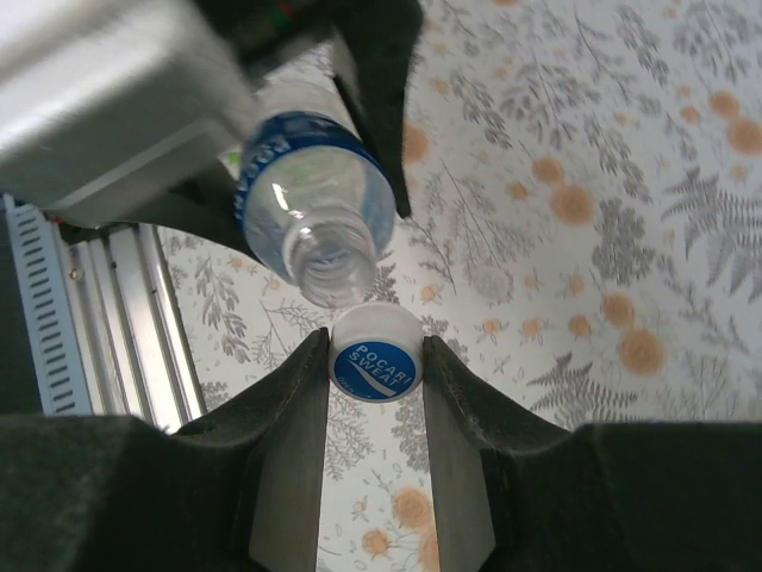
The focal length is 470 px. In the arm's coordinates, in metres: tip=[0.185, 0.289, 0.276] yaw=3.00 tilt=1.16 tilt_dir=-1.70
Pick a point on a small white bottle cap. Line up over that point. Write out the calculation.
Small white bottle cap: at (376, 336)
Going straight down, the gripper lands at: (377, 344)
Error right in the picture ≈ 0.000 m
Error up in the picture ≈ 0.000 m
Picture right, in the arm's axes = (cos(yaw), sin(yaw)) = (cos(3.00), sin(3.00)) = (-0.990, 0.141)
Picture up, in the arm's axes = (-sin(yaw), cos(yaw)) = (-0.141, -0.990)
Move = error right · picture right + error up · picture up = 0.000 · (-0.990, 0.141) + 0.000 · (-0.141, -0.990) = (0.000, 0.000) m
New position = tip + move = (0.185, 0.289) + (0.000, 0.000) = (0.185, 0.289) m
Distance to move = √(0.000² + 0.000²) = 0.000 m
Lined up already (within 0.02 m)? 0.000 < 0.02, so yes
